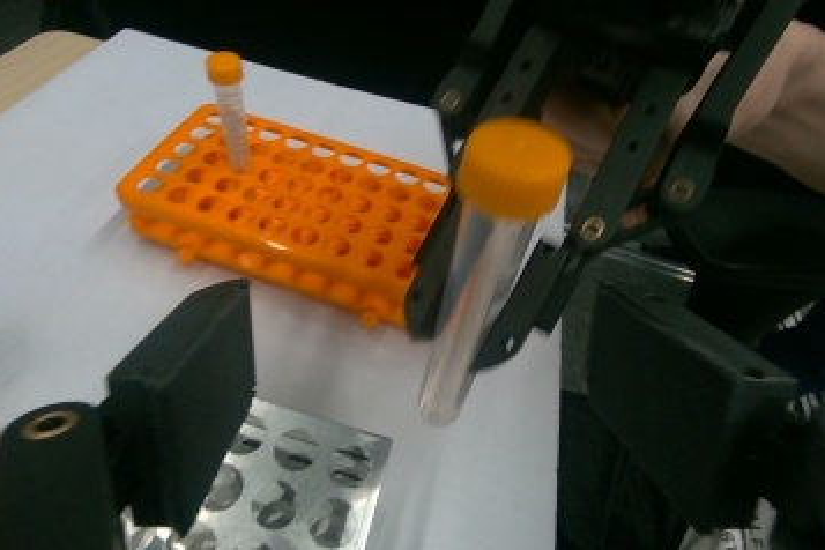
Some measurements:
Comparing closeness to the camera, which of these claims is accurate: the orange cap at <514, 167> is nearer or the orange-capped tube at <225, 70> is nearer? The orange cap is nearer.
In Hebrew reading order, which of the orange cap at <514, 167> or the orange-capped tube would be read last? The orange-capped tube.
Someone behind the camera is looking at the orange cap at <514, 167>. Which way should they turn their head to see the orange-capped tube, left or right? Left.
